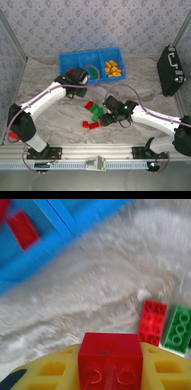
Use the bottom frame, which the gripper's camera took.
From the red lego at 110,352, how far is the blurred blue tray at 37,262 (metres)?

Around 0.194 metres.

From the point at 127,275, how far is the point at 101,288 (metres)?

Around 0.045 metres.

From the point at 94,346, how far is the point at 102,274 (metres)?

Around 0.183 metres.

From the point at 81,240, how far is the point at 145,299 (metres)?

Around 0.141 metres.

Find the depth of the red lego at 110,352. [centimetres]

Around 7.3 centimetres.

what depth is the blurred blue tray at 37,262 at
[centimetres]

Around 22.9 centimetres.

